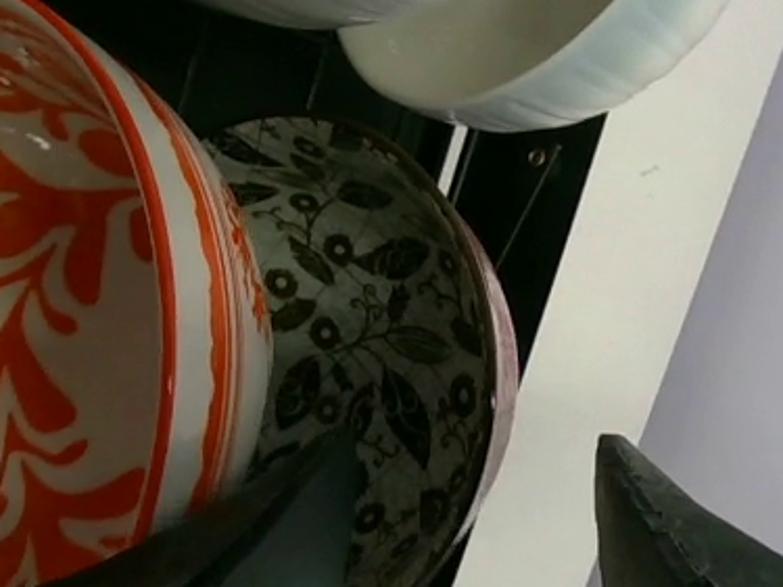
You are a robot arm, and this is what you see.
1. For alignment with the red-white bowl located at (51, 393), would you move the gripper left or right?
It's left for the red-white bowl located at (51, 393).
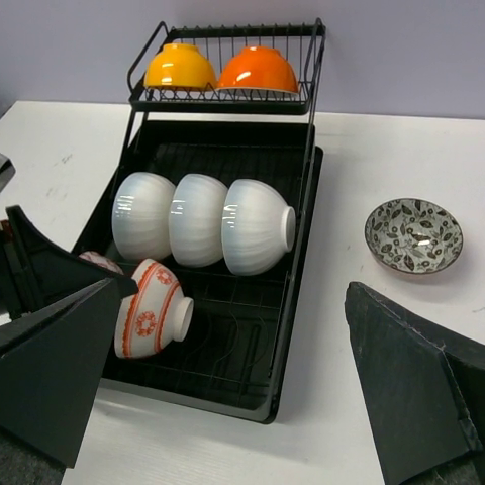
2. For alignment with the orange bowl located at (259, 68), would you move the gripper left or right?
It's right for the orange bowl located at (259, 68).
